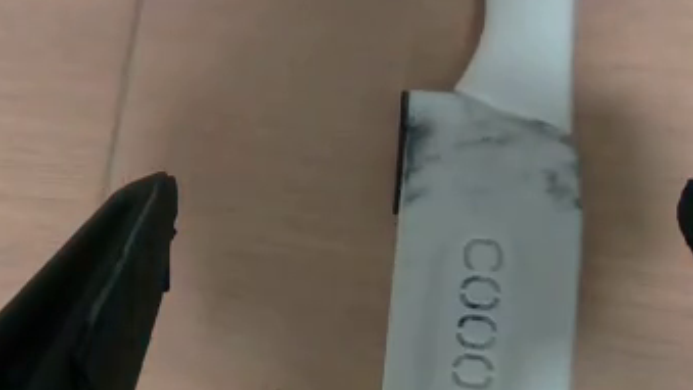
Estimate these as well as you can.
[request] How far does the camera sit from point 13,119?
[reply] 20.3 cm
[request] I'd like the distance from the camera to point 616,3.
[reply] 19.5 cm
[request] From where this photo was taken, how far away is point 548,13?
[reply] 17.7 cm
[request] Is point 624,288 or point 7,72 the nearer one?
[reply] Point 624,288
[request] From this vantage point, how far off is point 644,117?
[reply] 18.8 cm
